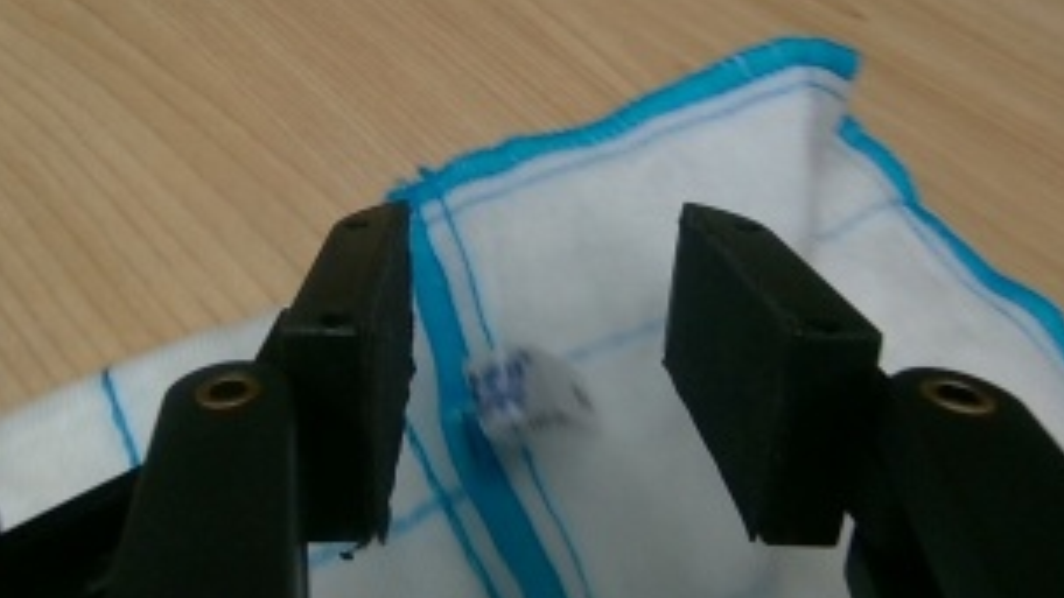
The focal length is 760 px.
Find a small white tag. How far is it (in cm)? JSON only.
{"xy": [530, 393], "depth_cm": 15.3}
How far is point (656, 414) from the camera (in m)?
0.15
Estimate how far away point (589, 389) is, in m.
0.15
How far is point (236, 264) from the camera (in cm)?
16.9
